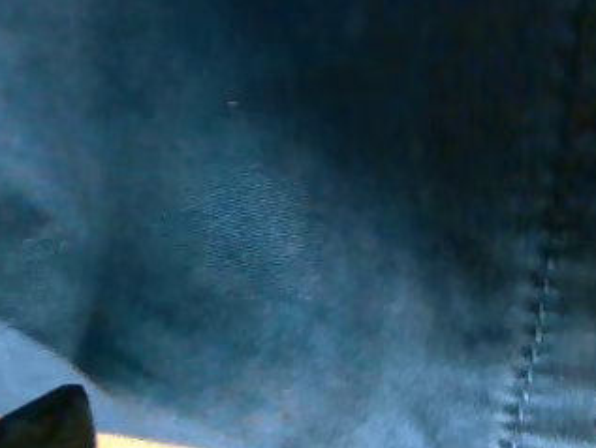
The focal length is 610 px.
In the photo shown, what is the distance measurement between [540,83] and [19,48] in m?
0.084

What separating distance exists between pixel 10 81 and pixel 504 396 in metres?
0.104

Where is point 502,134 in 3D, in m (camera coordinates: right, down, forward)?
(0.030, -0.013, 0.085)

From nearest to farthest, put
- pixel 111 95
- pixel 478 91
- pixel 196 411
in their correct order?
pixel 478 91
pixel 111 95
pixel 196 411

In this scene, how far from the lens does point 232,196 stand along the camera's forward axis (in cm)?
10.9

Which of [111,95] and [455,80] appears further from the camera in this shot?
[111,95]

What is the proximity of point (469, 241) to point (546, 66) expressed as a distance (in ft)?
0.101

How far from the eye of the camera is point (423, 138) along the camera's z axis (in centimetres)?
9.0

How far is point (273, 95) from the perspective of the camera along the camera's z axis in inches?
3.76

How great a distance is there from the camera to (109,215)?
0.121 meters

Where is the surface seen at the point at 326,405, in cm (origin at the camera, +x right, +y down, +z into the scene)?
(0.6, 3.8, 13.0)

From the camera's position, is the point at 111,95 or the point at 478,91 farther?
the point at 111,95

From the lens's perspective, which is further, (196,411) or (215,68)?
(196,411)

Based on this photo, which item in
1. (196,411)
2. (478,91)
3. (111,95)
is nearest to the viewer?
(478,91)

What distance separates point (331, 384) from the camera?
126 millimetres

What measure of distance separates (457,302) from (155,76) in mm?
63

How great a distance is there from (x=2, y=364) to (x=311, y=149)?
4.09 inches

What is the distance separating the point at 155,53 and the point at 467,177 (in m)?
0.052

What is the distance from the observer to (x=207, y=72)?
9.7 cm

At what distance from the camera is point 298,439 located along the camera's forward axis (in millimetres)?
139

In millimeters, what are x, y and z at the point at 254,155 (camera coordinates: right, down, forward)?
(-7, -11, 103)

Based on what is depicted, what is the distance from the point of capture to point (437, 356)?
0.112 m

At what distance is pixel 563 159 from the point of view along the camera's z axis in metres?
0.085
